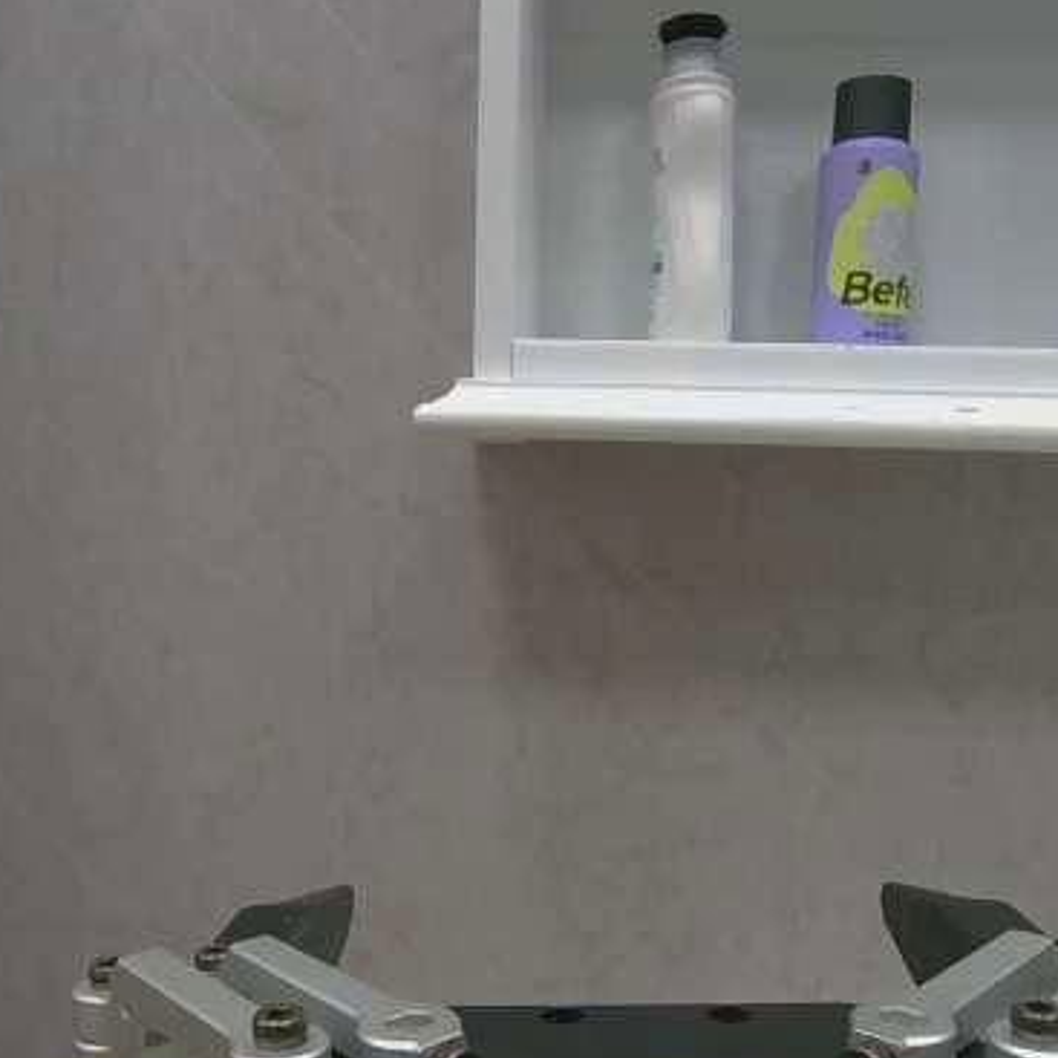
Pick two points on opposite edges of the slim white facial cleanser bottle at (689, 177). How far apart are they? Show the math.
True size ≈ 3.5 cm
Opposite edges: (655, 177), (733, 177)
Apparent size = 733 - 655 = 78 px
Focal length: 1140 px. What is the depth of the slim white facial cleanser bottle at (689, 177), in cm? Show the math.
Depth = focal length * true size / apparent size = 1140 * 3.5 / 78 = 51.2 cm
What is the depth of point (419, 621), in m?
0.61
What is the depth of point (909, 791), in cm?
58.8
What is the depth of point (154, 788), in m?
0.65
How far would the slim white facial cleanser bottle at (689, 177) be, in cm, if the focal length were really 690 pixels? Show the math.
Depth = focal length * true size / apparent size = 690 * 3.5 / 78 = 31.0 cm
